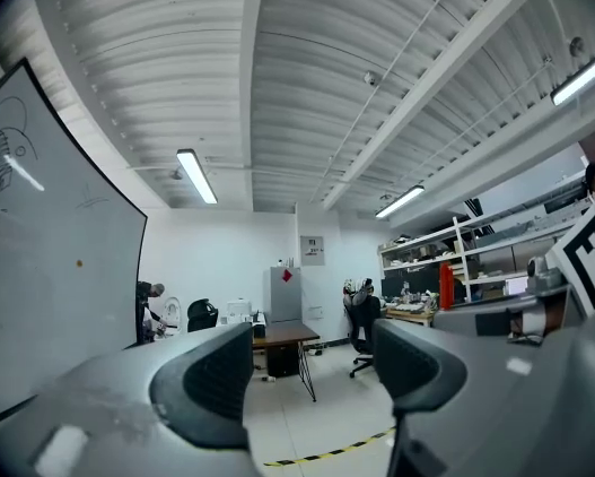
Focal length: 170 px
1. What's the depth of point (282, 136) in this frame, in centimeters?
Roughly 176.1 cm.
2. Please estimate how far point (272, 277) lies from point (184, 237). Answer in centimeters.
187.3 cm or so.
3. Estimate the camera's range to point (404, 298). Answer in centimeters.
Its depth is about 232.7 cm.
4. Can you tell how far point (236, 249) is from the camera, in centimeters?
It's about 303.8 cm away.
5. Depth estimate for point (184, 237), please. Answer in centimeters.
288.8 cm from the camera.
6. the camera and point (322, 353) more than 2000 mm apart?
Yes.
